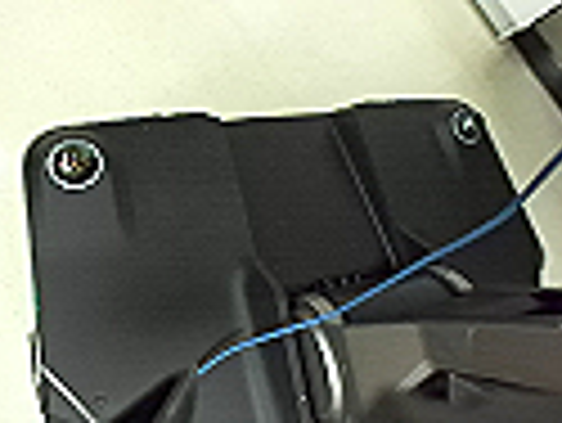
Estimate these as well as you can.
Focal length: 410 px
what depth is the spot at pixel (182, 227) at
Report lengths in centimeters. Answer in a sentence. The camera is separated from the spot at pixel (182, 227) by 43.2 centimeters.
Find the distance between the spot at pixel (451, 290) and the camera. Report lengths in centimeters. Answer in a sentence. The distance from the camera to the spot at pixel (451, 290) is 40.8 centimeters.
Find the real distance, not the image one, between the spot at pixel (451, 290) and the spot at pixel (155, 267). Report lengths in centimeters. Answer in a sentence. The segment joining the spot at pixel (451, 290) and the spot at pixel (155, 267) has a length of 29.6 centimeters.
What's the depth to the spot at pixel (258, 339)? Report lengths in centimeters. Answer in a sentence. In this image, the depth of the spot at pixel (258, 339) is roughly 35.9 centimeters.
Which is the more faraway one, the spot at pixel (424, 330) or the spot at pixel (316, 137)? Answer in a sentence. Looking at the spot at pixel (424, 330) and the spot at pixel (316, 137), the one further back is the spot at pixel (316, 137).
